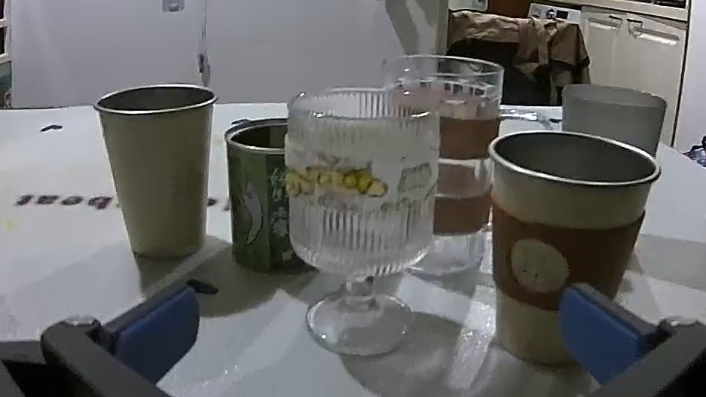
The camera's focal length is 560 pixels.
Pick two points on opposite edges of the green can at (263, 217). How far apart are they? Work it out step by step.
True span ≈ 10.0 cm
Opposite edges: (251, 121), (270, 272)
Apparent span = sqrt((270 - 251)^2 + (272 - 121)^2) = 152 px
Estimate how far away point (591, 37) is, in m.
2.56
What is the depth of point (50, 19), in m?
1.21
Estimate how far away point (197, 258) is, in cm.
35.1
